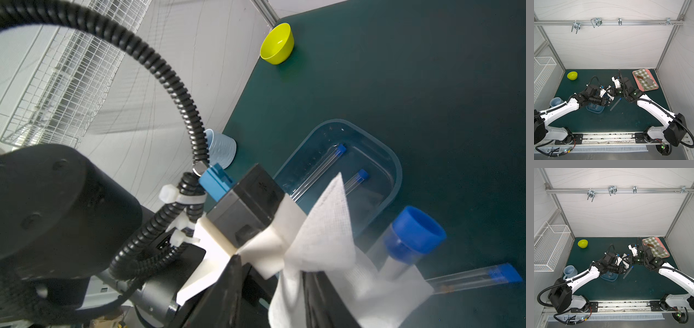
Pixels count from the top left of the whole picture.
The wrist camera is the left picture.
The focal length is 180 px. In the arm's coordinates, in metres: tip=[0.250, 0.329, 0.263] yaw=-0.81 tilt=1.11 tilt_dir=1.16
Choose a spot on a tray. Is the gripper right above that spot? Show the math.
Tray: at (369, 159)
Going straight down, the gripper lands at: (269, 264)
Error right in the image ≈ 0.031 m
Error up in the image ≈ 0.157 m
Image right, in the arm's axes = (cos(yaw), sin(yaw)) = (cos(-0.81), sin(-0.81)) = (0.689, -0.724)
Image up, in the arm's axes = (-sin(yaw), cos(yaw)) = (0.724, 0.689)
Move = error right × image right + error up × image up = 0.031 × (0.689, -0.724) + 0.157 × (0.724, 0.689) = (0.135, 0.086) m
Target = tip + move = (0.250, 0.329) + (0.135, 0.086) = (0.385, 0.415) m
Length of the move = √(0.135² + 0.086²) = 0.160 m
Lined up (within 0.02 m)? 0.160 ≥ 0.02, so no
